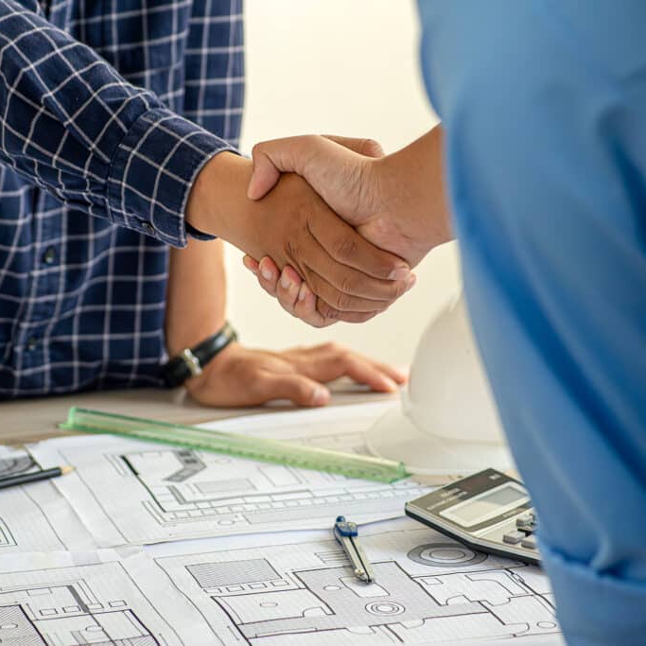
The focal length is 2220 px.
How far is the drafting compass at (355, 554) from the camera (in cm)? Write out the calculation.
Endpoints: (341, 515), (362, 582)
Real size ~ 5.1 cm
Size in pixels = sqrt((362 - 341)**2 + (582 - 515)**2) = 70 px
Distance from the camera = focal length * real size / size in pixels = 2220 * 5.1 / 70 = 161.7 cm
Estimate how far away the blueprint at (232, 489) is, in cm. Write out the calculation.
Endpoints: (57, 489), (423, 489)
Real size ~ 28.0 cm
Size in pixels = 423 - 57 = 366 px
Distance from the camera = focal length * real size / size in pixels = 2220 * 28.0 / 366 = 169.8 cm
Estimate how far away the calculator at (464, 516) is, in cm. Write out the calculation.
Endpoints: (411, 500), (540, 564)
Real size ~ 10.7 cm
Size in pixels = sqrt((540 - 411)**2 + (564 - 500)**2) = 144 px
Distance from the camera = focal length * real size / size in pixels = 2220 * 10.7 / 144 = 165.0 cm
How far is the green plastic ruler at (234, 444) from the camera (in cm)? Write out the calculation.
Endpoints: (67, 418), (408, 475)
Real size ~ 27.8 cm
Size in pixels = sqrt((408 - 67)**2 + (475 - 418)**2) = 346 px
Distance from the camera = focal length * real size / size in pixels = 2220 * 27.8 / 346 = 178.4 cm
